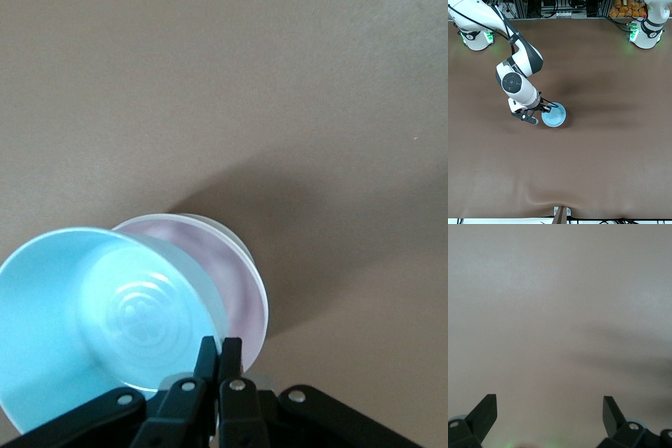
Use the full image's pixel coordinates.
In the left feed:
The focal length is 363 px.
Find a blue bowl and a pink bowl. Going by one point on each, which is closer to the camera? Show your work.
Blue bowl: pixel (86, 317), depth ≈ 20.3 cm
Pink bowl: pixel (239, 286), depth ≈ 23.2 cm
Comparison: 20.3 < 23.2
Answer: blue bowl
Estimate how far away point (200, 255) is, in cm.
23.2
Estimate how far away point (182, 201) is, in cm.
24.7
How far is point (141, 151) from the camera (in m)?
0.24
